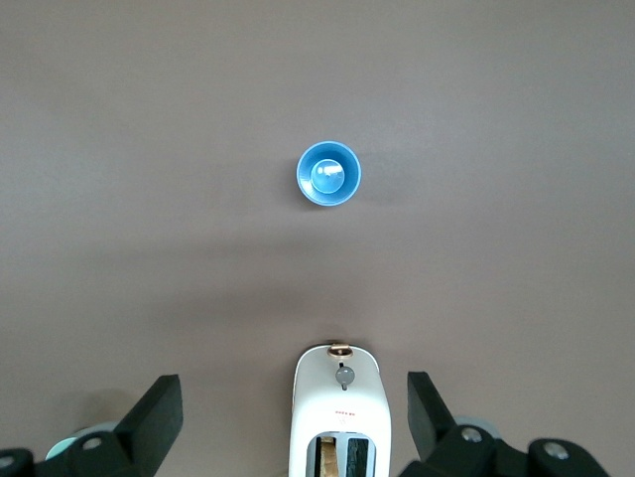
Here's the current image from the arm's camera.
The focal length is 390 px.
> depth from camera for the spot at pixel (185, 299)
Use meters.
Approx. 0.632 m
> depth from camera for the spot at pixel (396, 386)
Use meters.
Approx. 0.649 m
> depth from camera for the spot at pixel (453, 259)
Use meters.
Approx. 0.616 m
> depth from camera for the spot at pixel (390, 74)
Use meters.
Approx. 0.577 m
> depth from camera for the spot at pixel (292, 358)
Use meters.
Approx. 0.645 m
